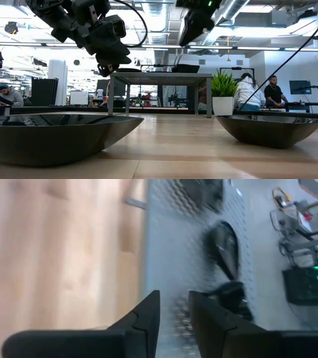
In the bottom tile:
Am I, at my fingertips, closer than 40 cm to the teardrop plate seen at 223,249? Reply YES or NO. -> YES
